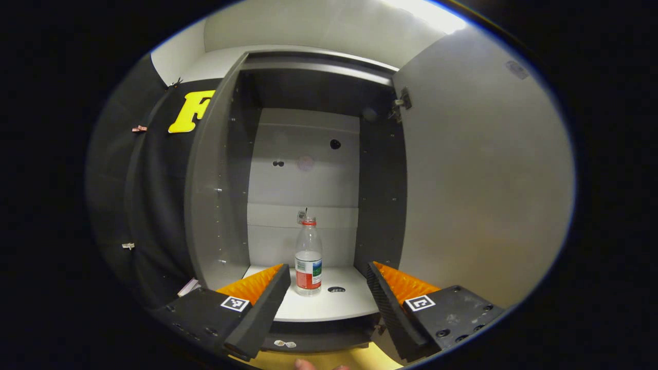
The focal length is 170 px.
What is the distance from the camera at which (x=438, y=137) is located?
0.668 feet

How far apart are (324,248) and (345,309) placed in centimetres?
25.2

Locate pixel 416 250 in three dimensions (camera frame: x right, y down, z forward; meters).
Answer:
(0.151, 0.123, 0.236)

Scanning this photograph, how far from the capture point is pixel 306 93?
15.36 inches

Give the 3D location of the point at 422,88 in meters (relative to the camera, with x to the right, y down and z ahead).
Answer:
(0.175, -0.209, 0.216)

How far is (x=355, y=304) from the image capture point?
27.7 cm

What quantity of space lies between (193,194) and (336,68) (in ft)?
1.28

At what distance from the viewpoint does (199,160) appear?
0.593 ft

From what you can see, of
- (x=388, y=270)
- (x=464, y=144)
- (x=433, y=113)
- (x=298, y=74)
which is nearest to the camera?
(x=388, y=270)

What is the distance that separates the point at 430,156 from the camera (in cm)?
22.5

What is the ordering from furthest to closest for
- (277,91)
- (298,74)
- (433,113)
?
1. (277,91)
2. (298,74)
3. (433,113)

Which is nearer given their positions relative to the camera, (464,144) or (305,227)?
(464,144)

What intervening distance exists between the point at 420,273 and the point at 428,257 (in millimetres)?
40

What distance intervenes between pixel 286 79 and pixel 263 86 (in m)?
0.07

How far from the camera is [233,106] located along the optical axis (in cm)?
25.7

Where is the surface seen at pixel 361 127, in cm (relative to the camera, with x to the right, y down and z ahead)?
(11.7, -24.3, 54.6)

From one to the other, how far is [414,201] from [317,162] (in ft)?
1.10

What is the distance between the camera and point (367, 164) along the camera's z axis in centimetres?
47.8

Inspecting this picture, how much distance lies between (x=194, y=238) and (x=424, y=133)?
406 mm

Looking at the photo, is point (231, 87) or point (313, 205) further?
point (313, 205)

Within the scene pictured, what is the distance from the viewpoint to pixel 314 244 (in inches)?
12.86

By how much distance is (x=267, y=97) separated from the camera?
0.41 m
